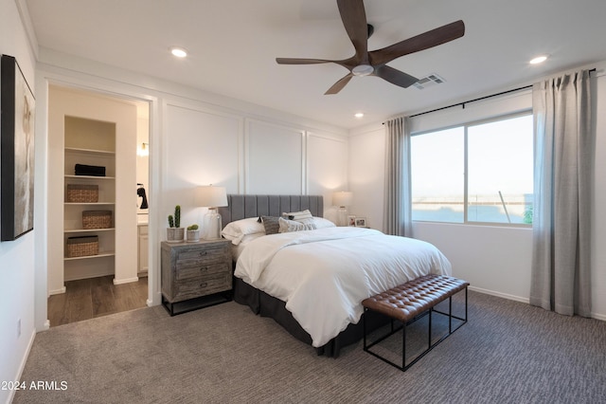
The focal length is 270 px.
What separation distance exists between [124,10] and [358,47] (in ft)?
6.08

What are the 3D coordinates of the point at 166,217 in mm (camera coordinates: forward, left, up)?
(3316, 1688, -193)

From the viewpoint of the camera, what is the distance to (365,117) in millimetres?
4730

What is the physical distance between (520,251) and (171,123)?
468 cm

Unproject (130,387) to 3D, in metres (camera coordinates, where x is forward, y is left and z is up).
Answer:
(1.81, 1.16, -1.24)

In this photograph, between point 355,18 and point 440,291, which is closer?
point 355,18

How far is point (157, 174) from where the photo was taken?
3.25 meters

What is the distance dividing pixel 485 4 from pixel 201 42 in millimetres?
2366

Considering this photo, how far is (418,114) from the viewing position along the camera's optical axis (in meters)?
4.41

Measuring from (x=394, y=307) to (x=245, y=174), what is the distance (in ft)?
9.21

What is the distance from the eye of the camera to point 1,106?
4.95ft

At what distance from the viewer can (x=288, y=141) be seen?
15.0 ft

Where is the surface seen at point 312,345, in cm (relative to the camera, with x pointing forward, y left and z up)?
(209, -8, -112)

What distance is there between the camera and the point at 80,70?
278cm

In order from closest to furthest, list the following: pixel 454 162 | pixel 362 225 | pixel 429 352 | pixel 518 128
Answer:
pixel 429 352
pixel 518 128
pixel 454 162
pixel 362 225

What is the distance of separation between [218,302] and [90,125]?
3.51 meters

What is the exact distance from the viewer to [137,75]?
3.11 m

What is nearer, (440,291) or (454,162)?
(440,291)

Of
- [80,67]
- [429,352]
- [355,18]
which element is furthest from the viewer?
[80,67]

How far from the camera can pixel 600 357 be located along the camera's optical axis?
7.08 ft

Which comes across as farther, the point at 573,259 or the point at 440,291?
the point at 573,259

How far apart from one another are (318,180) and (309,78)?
213 cm

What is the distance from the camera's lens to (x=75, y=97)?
3.76m
